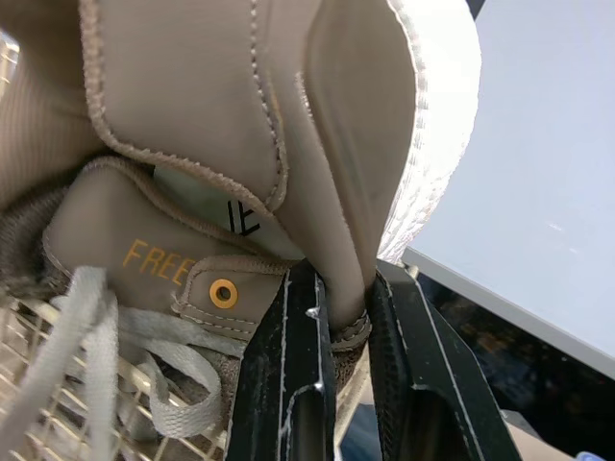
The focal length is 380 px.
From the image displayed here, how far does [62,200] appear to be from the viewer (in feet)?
0.36

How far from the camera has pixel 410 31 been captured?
8.2 centimetres

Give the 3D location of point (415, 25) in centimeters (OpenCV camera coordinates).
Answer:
(2.4, -4.7, 8.3)

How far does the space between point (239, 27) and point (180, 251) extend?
0.238ft

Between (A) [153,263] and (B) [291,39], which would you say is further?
(A) [153,263]

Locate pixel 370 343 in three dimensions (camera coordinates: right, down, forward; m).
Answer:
(0.014, 0.024, 0.083)

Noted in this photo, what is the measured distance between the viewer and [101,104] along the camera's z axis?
6.1 cm

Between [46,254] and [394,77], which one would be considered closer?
[394,77]

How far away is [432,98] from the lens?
0.09m

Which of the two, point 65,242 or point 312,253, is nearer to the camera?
point 312,253

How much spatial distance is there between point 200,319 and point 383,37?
0.09 meters

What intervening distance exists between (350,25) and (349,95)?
0.01m

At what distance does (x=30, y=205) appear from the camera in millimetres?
107

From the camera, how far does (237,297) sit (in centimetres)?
10.3

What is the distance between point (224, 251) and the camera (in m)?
0.11

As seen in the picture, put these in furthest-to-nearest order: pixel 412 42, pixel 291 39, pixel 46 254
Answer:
pixel 46 254
pixel 412 42
pixel 291 39

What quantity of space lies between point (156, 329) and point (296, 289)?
59 millimetres

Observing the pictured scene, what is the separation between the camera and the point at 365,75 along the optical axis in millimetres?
72

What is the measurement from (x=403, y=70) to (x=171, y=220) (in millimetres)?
78

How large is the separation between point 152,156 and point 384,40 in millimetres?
51

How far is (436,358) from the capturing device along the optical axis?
6.4cm

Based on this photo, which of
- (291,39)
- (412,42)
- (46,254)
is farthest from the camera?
(46,254)

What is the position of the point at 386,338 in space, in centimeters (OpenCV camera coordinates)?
(1.5, 2.0, 7.1)
